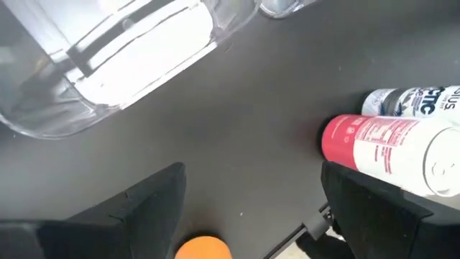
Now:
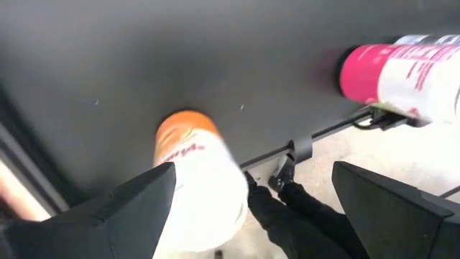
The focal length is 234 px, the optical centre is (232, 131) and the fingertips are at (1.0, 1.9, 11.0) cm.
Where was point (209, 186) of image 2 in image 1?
out of view
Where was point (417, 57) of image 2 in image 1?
[376, 140]
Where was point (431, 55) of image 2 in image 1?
[388, 138]
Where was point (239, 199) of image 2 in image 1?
out of view
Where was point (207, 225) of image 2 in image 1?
out of view
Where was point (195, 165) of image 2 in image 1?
out of view
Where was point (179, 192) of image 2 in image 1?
out of view
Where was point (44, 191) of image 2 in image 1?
out of view
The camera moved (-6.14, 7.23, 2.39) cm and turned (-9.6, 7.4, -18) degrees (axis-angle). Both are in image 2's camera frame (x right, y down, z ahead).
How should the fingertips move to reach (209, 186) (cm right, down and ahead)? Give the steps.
In image 1: out of view, so can't triangulate
Depth ~ 16.9 cm
Right of the camera = (x - centre x) * depth / focal length = (209 - 232) * 16.9 / 234 = -1.7 cm
Down from the camera = (y - centre y) * depth / focal length = (186 - 131) * 16.9 / 234 = 4.0 cm
Offset = (right, down, depth) - fingertips = (-1.7, 4.0, 16.9) - (1.0, 1.9, 11.0) = (-2.7, 2.1, 5.9) cm
Between the fingers? no
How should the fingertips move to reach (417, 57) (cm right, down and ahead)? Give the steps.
In image 1: (376, 140)
Lens distortion: small
With the camera's turn undone = (376, 140) rotated by (9.6, -7.4, 18) degrees = (334, 139)
Parallax in x = 334 - 417 = -83 px
Pixels from centre = 334 - 232 = 102 px
Depth = (focal length * move right - pixels from centre * move ahead) / parallax = (234 * (-6.14) - 102 * 2.39) / (-83) = (-1436.76 - 243.78) / (-83) = -1680.54 / (-83) = 20.2 cm
Right of the camera ~ 16.2 cm
Down from the camera ~ -6.5 cm
Offset = (right, down, depth) - fingertips = (16.2, -6.5, 20.2) - (1.0, 1.9, 11.0) = (15.2, -8.4, 9.2) cm
Between the fingers? no
